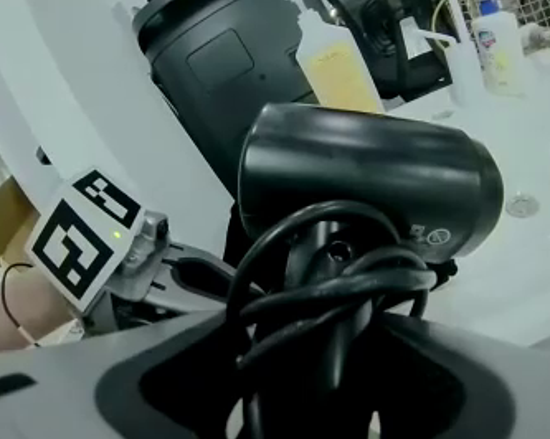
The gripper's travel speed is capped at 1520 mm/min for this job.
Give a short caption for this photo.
Wrist camera view of a black hair dryer
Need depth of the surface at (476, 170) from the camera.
9.4 centimeters or so.
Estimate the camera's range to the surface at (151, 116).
Approximately 54.9 centimeters.
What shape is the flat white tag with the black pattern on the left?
The tag is rectangular.
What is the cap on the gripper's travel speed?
1520 mm/min
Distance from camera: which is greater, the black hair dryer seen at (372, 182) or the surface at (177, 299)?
My answer is the surface at (177, 299).
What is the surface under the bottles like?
The bottles are on a smooth white surface.
